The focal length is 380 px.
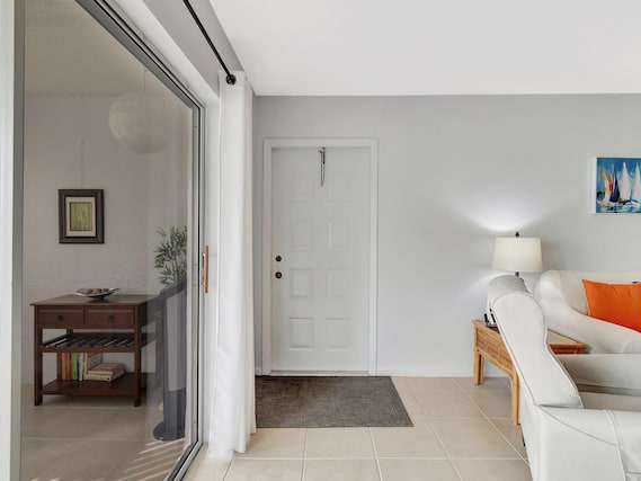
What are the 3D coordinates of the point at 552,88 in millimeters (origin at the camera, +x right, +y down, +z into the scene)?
(1904, -1247, 3126)

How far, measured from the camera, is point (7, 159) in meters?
0.91

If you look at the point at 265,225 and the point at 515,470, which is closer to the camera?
the point at 515,470

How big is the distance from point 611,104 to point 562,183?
795 millimetres

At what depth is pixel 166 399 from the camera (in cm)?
189

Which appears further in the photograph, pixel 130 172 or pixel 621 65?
pixel 621 65

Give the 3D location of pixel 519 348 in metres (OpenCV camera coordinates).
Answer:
(0.78, 0.42, 1.49)

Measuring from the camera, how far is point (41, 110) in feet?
3.26

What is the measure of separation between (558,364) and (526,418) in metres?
0.40

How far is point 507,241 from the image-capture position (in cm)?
300

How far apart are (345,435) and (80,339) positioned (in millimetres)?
1770

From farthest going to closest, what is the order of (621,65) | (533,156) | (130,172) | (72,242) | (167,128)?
(533,156), (621,65), (167,128), (130,172), (72,242)

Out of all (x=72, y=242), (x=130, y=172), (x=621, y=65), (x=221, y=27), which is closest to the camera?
(x=72, y=242)

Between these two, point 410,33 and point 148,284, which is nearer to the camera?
point 148,284

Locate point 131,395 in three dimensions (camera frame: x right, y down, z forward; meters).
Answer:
(-0.75, 0.62, 1.54)

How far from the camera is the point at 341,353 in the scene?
346 centimetres

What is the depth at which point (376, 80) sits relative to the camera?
2994 millimetres

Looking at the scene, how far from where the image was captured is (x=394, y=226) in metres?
3.35

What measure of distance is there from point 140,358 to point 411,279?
92.7 inches

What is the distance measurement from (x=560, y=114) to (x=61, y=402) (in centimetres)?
390

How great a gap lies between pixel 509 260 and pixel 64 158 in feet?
9.49

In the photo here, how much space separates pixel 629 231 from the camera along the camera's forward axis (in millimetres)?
3303

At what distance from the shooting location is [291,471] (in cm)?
205
